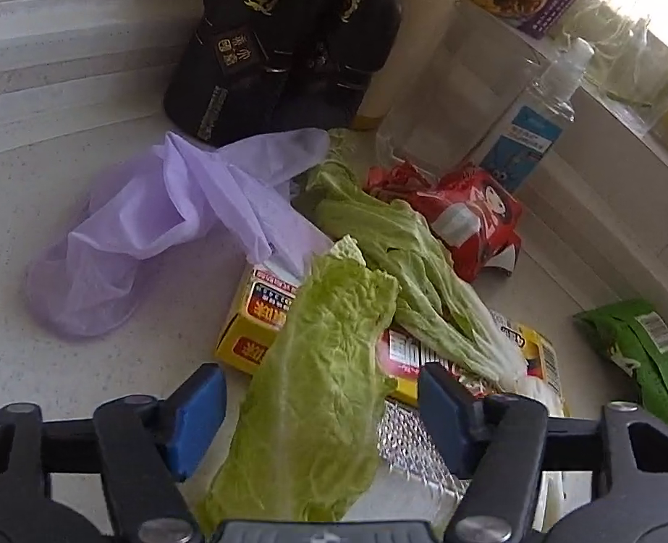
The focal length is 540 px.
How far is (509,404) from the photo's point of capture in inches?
3.90

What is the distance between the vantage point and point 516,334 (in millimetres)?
255

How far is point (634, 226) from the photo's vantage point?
0.340 meters

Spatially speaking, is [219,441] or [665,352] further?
[665,352]

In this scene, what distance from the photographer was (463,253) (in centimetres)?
25.2

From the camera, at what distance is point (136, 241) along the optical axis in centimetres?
16.7

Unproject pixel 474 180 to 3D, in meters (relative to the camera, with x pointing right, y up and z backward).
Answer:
(0.076, 0.049, -0.282)

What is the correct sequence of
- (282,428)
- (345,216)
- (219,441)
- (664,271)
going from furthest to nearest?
(664,271), (345,216), (219,441), (282,428)

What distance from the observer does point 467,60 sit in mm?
352

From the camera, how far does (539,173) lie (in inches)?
13.99

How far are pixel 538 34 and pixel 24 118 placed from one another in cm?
35.9

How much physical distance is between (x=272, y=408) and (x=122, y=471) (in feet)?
0.263

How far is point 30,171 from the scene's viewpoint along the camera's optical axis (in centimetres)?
21.2

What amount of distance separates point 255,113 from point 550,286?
22.7 centimetres

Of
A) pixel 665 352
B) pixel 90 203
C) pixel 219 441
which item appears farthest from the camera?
pixel 665 352

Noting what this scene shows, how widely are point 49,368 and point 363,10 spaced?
0.742ft

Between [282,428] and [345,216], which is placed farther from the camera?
[345,216]

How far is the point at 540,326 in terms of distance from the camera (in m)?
0.312

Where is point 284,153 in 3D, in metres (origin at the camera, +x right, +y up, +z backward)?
(-0.025, 0.059, -0.267)

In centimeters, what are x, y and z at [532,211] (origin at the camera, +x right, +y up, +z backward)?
(14.3, 4.2, -36.8)

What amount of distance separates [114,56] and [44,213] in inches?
3.74

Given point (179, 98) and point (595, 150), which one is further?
point (595, 150)

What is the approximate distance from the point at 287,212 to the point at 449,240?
82mm
